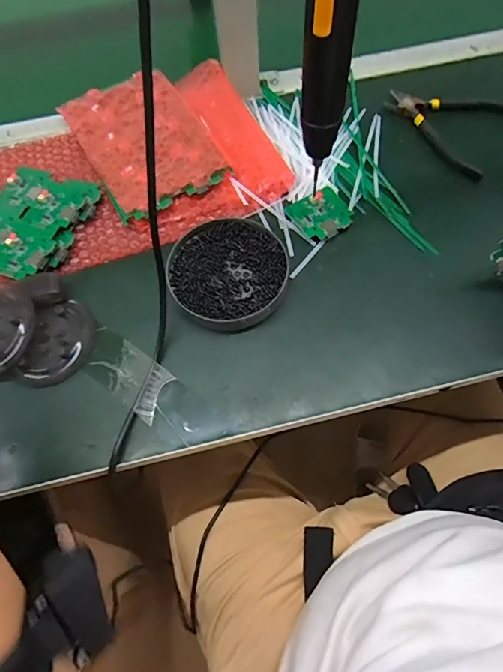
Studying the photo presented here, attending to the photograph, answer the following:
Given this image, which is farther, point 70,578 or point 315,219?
point 315,219

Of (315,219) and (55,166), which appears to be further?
(55,166)

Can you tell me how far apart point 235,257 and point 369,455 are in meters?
0.741

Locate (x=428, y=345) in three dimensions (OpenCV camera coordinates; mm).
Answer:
(160, 8, 382)

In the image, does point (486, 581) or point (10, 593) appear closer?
point (10, 593)

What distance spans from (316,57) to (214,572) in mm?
495

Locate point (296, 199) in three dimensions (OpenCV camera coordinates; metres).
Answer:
(0.048, -0.145, 0.451)

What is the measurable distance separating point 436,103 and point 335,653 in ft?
1.846

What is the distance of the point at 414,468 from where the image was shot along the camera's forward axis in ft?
1.709

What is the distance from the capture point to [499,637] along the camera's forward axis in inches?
10.28

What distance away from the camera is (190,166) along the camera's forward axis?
0.449 meters

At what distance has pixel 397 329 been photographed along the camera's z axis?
0.394 meters

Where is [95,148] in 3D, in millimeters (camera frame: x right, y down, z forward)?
(-170, -206, 468)

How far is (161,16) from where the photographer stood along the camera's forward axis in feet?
2.862

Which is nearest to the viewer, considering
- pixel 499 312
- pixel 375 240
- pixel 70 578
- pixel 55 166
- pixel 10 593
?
pixel 10 593

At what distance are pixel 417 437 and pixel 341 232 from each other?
0.950ft

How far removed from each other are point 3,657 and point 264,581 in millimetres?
268

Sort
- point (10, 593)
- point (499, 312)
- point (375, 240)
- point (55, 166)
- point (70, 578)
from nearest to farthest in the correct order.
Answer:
point (10, 593) < point (70, 578) < point (499, 312) < point (375, 240) < point (55, 166)

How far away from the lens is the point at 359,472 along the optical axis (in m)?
0.996

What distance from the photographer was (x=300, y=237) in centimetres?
43.4

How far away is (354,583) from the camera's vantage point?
35.4cm

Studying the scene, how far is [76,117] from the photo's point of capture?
0.495m

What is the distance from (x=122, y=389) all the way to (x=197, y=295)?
10.8cm
